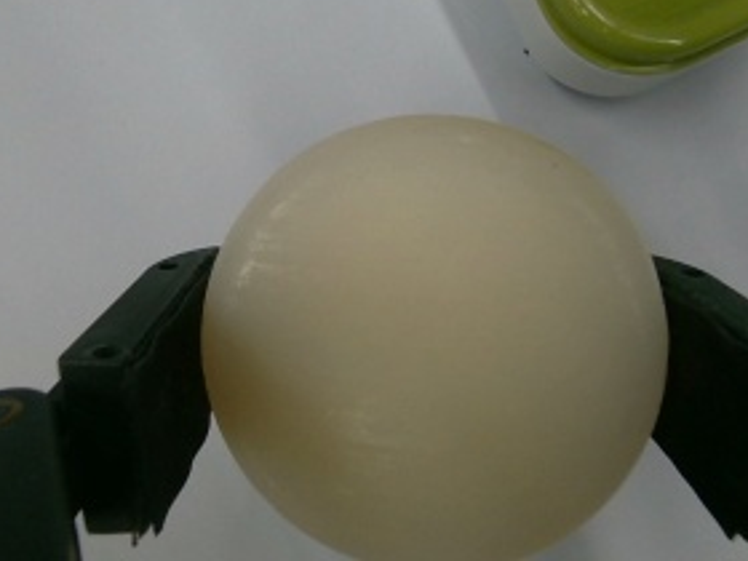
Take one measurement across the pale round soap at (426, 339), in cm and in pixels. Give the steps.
True span ≈ 6.2 cm
Edge pixels: (204, 339), (666, 339)
Apparent span = 666 - 204 = 462 px
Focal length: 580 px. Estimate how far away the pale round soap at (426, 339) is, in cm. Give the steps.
Depth = focal length · true span / apparent span = 580 · 6.2 / 462 = 7.8 cm
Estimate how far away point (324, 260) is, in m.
0.08
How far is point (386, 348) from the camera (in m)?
0.07
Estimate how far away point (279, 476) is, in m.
0.08
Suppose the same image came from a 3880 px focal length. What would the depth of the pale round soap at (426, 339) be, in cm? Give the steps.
Depth = focal length · true span / apparent span = 3880 · 6.2 / 462 = 52.1 cm
